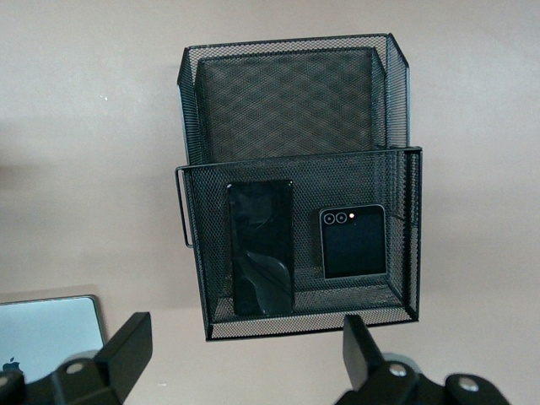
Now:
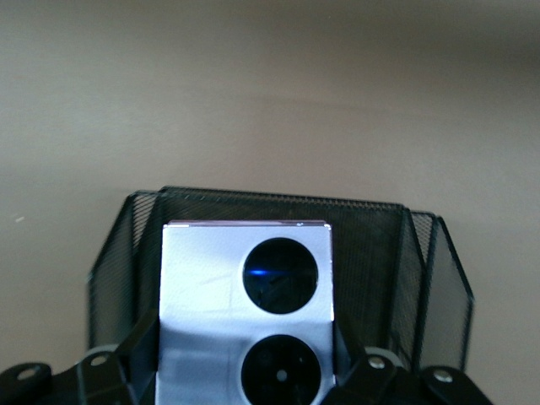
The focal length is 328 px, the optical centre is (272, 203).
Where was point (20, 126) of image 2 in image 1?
[95, 30]
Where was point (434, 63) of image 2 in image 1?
out of view
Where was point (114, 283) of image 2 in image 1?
[188, 98]
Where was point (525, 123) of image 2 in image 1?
out of view
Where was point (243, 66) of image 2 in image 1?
out of view
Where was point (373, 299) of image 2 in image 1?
[359, 121]
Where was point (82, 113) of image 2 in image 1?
[135, 14]
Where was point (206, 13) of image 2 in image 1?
out of view
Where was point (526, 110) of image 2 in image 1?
out of view
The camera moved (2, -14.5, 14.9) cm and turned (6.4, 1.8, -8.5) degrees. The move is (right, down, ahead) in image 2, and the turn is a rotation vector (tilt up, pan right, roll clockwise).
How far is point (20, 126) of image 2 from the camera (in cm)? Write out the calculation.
In image 1: (95, 30)
Lens distortion: small
With the camera's turn undone = (95, 30) rotated by (-6.4, -1.8, 8.5) degrees = (116, 49)
Parallax in x = 116 - 20 = 96 px
Pixels from centre = 116 - 272 = -156 px
Depth = (focal length * move right - pixels from centre * move ahead) / parallax = (328 * 2 - (-156) * 14.9) / 96 = (656 - (-2324.4)) / 96 = 2980.4 / 96 = 31.0 cm
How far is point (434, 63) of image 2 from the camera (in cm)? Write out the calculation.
In image 1: out of view, so can't triangulate
Depth ~ 31.4 cm
